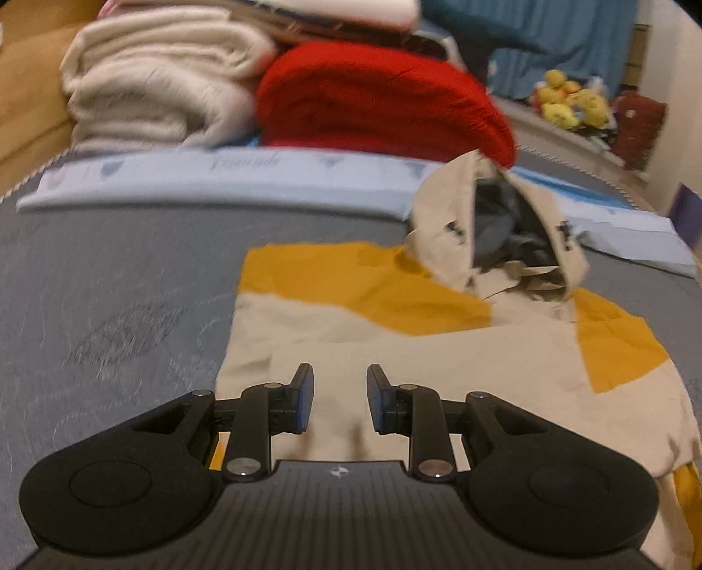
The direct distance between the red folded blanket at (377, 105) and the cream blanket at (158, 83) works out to 18 inches.
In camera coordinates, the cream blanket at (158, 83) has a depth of 20 inches.
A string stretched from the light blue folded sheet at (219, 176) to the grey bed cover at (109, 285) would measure 11 inches.
